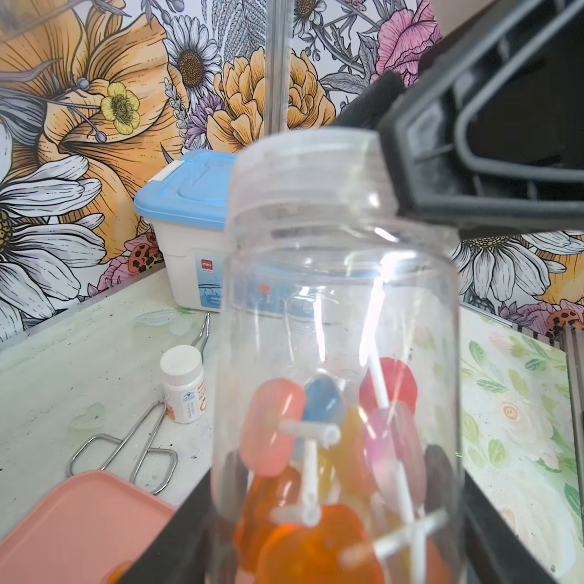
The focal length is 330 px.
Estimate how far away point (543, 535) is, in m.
0.353
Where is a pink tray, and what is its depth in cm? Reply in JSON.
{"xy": [99, 520], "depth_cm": 30.4}
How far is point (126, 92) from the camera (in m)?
0.490
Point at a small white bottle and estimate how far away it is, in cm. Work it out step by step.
Position in the image: (180, 363)
Opposite edges: (178, 345), (189, 422)
Span in pixels = sqrt((189 - 178)**2 + (422 - 345)**2) = 78 px
Actual span ~ 8.8 cm
Depth = focal length * actual span / span in pixels = 330 * 8.8 / 78 = 37.2 cm
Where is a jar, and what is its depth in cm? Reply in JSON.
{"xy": [336, 465], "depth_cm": 5.5}
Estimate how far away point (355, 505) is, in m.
0.054
